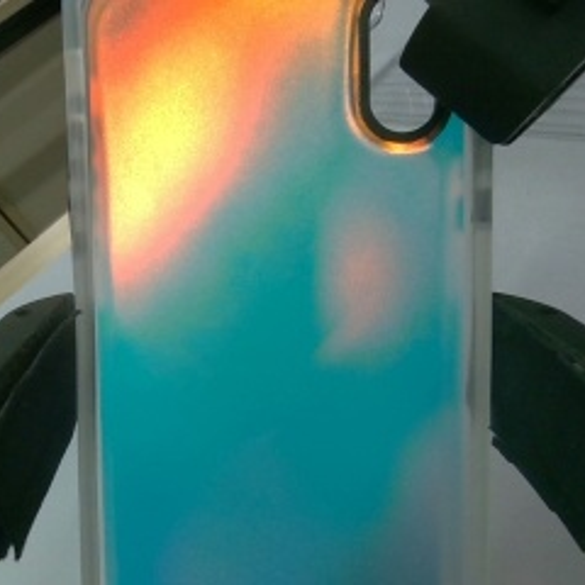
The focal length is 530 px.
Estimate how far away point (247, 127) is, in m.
0.084
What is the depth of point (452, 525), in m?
0.089
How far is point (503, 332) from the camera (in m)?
0.088
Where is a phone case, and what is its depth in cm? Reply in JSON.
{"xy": [271, 215], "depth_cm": 8.6}
